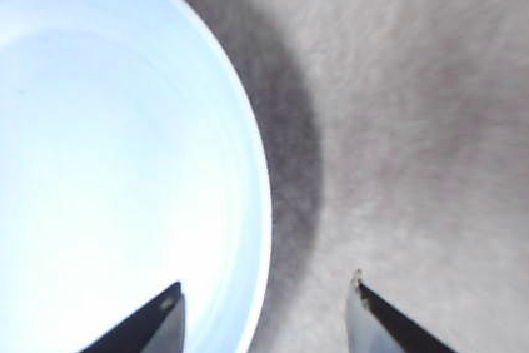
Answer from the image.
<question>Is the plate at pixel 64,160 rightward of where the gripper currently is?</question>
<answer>no</answer>
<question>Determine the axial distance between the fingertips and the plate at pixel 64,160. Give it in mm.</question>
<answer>roughly 118 millimeters</answer>
